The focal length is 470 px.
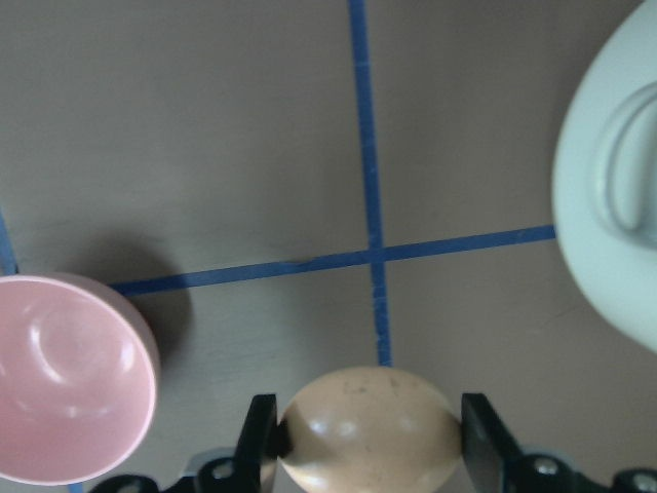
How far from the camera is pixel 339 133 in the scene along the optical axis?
29.4 cm

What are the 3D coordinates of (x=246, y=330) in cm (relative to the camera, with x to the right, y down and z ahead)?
(-5.9, 5.8, 32.6)

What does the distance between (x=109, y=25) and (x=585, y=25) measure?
0.281 metres

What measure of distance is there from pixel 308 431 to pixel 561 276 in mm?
247

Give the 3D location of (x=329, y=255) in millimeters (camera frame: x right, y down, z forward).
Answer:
(-3, 6, 315)

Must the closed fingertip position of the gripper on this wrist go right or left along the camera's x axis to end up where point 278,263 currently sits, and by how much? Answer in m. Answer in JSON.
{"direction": "left", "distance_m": 0.048}

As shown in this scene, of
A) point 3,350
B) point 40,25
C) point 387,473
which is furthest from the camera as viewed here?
point 3,350

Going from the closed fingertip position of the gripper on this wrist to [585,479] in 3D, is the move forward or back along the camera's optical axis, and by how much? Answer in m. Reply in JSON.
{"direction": "back", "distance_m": 0.049}

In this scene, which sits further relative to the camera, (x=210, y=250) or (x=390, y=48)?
(x=210, y=250)

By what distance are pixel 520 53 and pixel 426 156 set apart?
82 mm

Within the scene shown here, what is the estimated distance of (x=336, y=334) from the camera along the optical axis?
1.085 ft

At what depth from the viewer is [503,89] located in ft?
0.960

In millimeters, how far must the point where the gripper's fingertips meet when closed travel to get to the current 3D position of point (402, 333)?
177

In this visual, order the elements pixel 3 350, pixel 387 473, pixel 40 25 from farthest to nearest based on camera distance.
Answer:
1. pixel 3 350
2. pixel 40 25
3. pixel 387 473

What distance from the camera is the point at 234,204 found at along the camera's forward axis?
303mm

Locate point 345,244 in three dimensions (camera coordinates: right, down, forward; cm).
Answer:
(0.8, 0.0, 31.4)

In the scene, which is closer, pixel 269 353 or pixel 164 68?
pixel 164 68

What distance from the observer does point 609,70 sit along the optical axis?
0.272m

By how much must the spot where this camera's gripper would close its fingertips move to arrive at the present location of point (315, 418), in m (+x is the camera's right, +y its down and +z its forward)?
(-0.017, -0.004, -0.012)

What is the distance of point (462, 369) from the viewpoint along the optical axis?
343mm

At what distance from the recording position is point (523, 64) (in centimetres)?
28.9

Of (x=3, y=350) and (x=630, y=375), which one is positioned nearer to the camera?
(x=3, y=350)

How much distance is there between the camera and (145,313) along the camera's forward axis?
0.319 meters

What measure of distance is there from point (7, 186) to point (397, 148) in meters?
0.243

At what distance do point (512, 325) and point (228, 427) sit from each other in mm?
217

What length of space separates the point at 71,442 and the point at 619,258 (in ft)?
1.142

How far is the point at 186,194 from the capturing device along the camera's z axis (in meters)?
0.300
